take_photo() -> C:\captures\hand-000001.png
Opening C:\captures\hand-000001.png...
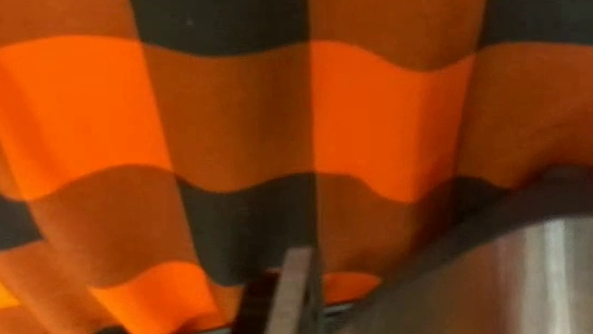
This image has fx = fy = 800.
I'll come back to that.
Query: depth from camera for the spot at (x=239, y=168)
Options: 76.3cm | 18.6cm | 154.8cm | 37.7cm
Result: 18.6cm
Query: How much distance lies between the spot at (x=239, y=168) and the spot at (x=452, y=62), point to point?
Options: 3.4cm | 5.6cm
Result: 5.6cm
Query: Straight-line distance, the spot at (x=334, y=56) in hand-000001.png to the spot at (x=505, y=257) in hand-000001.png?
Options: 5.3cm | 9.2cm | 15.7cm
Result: 5.3cm
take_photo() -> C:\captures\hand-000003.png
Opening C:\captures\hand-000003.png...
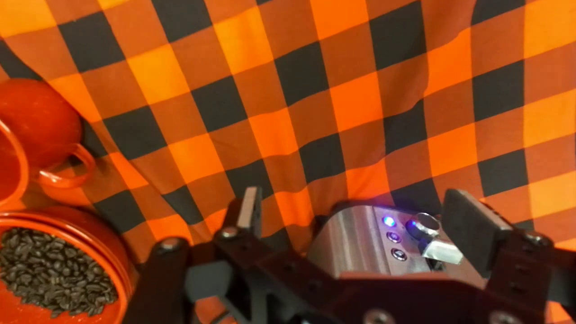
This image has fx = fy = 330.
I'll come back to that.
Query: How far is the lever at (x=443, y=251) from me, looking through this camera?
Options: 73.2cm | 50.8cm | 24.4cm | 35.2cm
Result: 24.4cm
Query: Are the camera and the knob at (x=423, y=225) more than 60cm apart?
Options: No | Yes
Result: No
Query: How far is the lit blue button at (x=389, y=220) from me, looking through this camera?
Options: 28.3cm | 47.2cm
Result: 28.3cm
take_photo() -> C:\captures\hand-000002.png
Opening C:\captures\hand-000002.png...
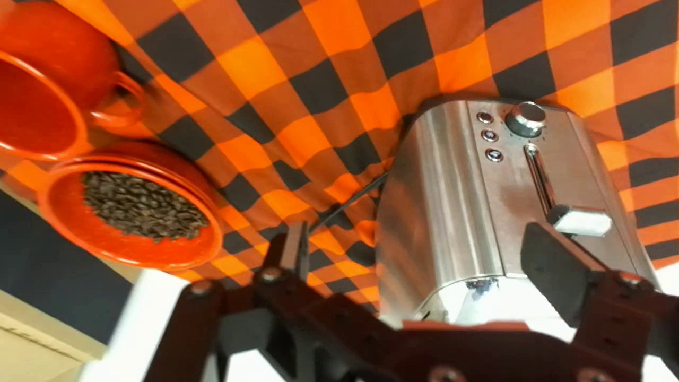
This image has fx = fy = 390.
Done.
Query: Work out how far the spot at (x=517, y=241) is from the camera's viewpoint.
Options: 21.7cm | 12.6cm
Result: 21.7cm
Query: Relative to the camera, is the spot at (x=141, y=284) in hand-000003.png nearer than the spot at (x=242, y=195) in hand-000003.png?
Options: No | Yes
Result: Yes
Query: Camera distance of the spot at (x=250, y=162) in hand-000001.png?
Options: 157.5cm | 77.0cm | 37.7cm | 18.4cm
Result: 18.4cm
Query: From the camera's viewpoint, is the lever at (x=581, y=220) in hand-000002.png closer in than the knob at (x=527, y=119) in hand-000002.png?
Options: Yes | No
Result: Yes
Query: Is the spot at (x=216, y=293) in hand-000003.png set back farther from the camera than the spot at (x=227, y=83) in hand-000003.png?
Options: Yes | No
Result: No
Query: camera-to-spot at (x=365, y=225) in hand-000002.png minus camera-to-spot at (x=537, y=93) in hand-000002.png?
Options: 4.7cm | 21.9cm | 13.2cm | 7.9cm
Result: 13.2cm
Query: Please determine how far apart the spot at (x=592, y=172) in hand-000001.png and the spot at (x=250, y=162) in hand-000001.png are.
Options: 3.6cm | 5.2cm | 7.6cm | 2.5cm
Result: 7.6cm
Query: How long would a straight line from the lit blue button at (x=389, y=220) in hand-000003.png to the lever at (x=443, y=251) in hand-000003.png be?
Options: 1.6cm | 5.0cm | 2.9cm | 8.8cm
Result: 5.0cm
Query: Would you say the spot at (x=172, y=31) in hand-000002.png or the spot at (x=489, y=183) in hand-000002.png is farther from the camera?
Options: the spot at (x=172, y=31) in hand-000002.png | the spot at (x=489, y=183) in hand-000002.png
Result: the spot at (x=172, y=31) in hand-000002.png
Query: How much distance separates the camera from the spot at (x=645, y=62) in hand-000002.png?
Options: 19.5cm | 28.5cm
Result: 28.5cm
